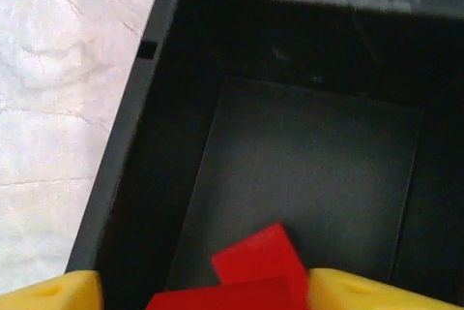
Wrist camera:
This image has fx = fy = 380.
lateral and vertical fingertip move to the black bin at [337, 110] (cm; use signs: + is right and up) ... [6.7, 0.6]
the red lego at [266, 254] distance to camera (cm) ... 15.1
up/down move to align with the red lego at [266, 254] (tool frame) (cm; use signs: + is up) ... -3.2
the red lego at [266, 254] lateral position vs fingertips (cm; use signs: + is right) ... 2.6
